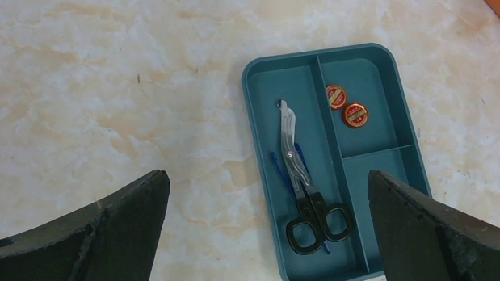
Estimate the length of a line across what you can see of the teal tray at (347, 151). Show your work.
Physical span ≈ 21.6 cm
Edges: (318, 51), (364, 278)
Span in the image = sqrt((364 - 318)^2 + (278 - 51)^2) = 232 px
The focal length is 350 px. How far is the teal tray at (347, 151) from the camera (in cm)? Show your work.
Depth = focal length * physical span / span in the image = 350 * 21.6 / 232 = 32.6 cm
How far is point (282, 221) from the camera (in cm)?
32.6
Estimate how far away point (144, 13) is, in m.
0.346
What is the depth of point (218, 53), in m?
0.350
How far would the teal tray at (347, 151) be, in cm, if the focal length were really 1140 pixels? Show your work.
Depth = focal length * physical span / span in the image = 1140 * 21.6 / 232 = 106.1 cm
